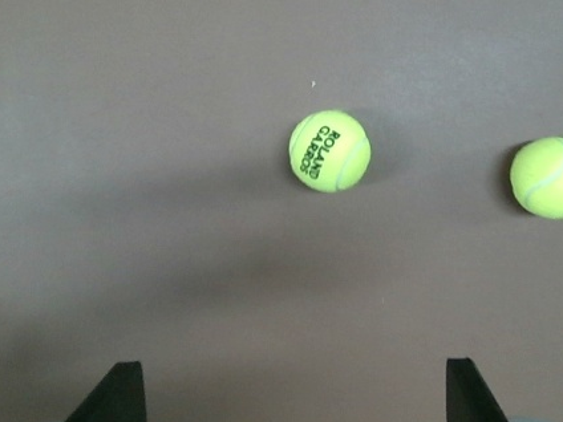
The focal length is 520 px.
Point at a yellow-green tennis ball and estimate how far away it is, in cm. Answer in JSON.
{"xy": [553, 173], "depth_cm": 40.4}
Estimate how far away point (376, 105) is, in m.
0.463
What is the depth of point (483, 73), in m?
0.455
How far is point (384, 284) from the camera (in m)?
0.479
